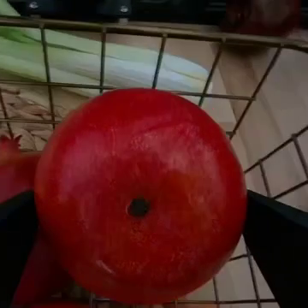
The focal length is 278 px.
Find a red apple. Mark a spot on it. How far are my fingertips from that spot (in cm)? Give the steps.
Where the fingertips would meet: pixel (143, 205), depth ≈ 11.0 cm
Red apple: pixel (140, 192), depth ≈ 7.9 cm
Ahead = object depth - fingertip depth = 7.9 - 11.0 = -3.1 cm
Right of the fingertips ≈ -0.4 cm
Down from the fingertips ≈ -0.9 cm
Distance = √(ahead² + right² + down²) = √((-3.1)² + (-0.4)² + (-0.9)²) = 3.3 cm
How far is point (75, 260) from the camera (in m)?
0.084
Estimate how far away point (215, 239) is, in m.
0.081
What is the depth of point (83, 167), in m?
0.080
